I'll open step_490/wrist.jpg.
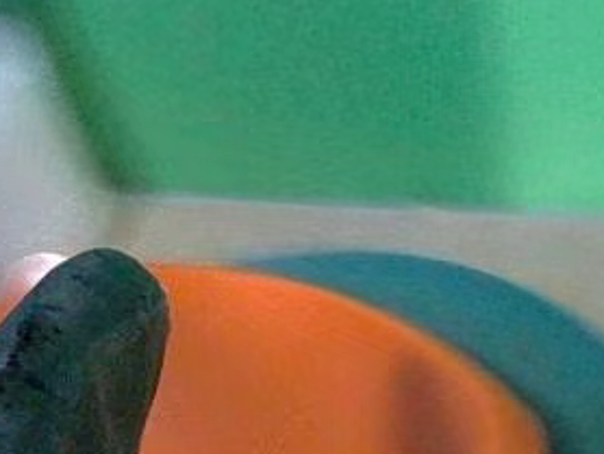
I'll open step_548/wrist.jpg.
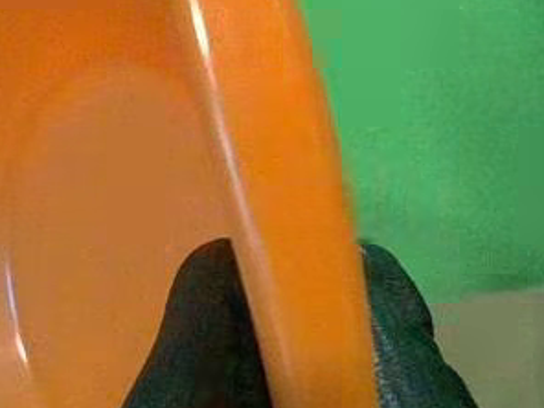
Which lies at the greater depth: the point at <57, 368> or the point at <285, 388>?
the point at <57, 368>
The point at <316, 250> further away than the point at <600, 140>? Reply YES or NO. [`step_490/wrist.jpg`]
YES
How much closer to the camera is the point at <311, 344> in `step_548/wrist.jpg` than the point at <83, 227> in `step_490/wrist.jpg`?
304 mm
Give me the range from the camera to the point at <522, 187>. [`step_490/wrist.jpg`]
approx. 336 mm
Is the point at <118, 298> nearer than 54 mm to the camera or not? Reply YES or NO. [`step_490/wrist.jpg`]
NO
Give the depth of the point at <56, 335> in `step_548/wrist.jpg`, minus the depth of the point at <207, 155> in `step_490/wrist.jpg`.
-219 mm
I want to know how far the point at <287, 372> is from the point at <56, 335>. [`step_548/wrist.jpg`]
approx. 117 mm
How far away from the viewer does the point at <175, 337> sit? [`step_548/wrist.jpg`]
approx. 66 mm
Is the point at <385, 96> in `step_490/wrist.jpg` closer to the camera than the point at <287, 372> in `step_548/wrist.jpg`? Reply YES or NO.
NO
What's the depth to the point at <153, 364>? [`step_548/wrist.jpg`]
approx. 65 mm
